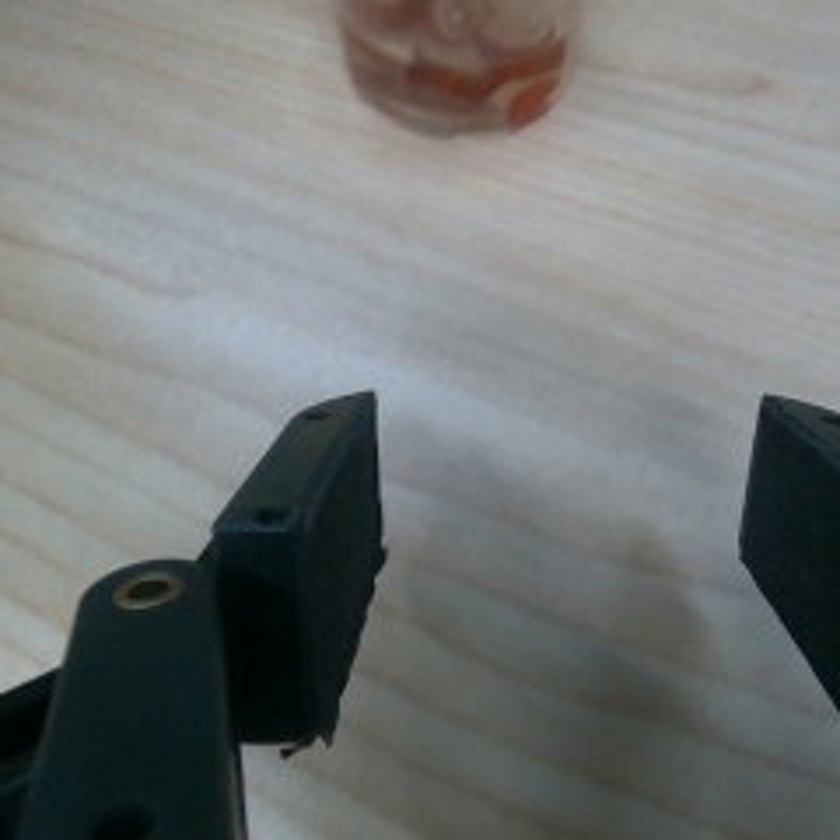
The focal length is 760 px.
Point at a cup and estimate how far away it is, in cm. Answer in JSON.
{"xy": [456, 61], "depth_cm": 14.4}
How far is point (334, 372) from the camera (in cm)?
13.4
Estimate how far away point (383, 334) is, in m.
0.137
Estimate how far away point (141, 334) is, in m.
0.136
